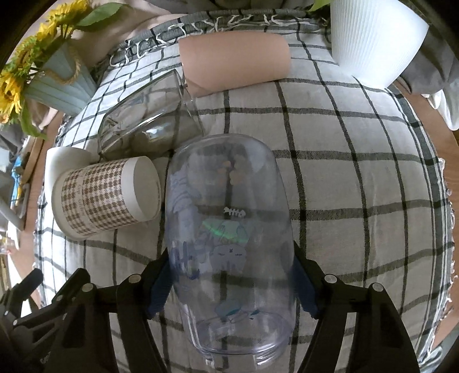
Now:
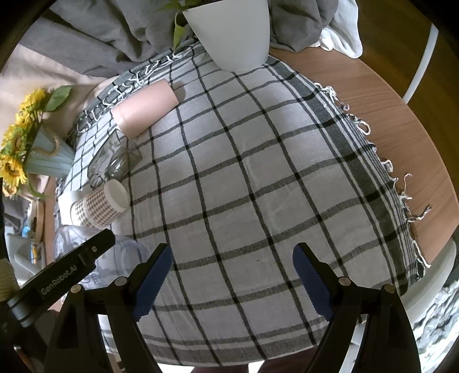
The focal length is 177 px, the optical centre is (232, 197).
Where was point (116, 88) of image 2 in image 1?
[181, 26]
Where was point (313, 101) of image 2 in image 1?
[431, 169]
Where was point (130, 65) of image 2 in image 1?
[211, 7]
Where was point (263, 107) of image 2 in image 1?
[394, 150]
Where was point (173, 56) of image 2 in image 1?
[272, 19]
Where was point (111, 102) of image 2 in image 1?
[167, 40]
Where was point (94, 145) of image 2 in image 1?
[124, 86]
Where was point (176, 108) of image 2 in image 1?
[276, 82]
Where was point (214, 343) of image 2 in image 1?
out of view
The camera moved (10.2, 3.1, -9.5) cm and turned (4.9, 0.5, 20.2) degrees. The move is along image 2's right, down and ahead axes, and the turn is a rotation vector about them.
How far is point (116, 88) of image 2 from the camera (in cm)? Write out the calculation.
In image 1: (181, 26)
Lens distortion: too large to triangulate
Depth ~ 32.5 cm
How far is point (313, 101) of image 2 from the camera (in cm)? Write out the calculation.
In image 1: (431, 169)
Lens distortion: too large to triangulate
Depth ~ 20.8 cm
